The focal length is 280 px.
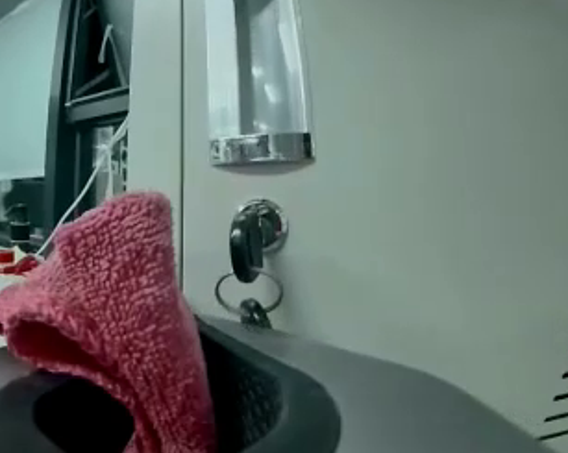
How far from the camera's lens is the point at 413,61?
0.337ft

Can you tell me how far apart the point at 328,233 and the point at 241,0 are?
4.33 inches

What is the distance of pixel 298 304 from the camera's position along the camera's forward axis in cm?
12.1

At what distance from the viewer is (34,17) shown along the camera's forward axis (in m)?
0.879

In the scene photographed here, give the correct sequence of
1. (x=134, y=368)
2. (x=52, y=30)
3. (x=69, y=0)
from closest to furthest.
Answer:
(x=134, y=368) < (x=69, y=0) < (x=52, y=30)

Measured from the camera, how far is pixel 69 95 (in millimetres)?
834

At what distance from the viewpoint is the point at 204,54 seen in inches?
4.30

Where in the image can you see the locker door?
(448, 141)

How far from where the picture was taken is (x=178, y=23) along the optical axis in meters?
0.108

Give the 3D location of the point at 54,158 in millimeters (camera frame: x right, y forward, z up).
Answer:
(-903, 839, 262)

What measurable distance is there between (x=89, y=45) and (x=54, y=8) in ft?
1.468

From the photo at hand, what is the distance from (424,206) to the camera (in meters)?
0.110

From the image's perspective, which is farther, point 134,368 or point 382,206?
point 382,206

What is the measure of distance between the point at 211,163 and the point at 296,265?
2.16 inches

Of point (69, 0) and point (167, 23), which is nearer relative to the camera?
point (167, 23)

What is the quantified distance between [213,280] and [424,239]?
0.086 m

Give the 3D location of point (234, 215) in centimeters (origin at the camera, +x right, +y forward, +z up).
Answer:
(-2.0, 11.7, 0.4)

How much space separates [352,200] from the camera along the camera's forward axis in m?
0.112
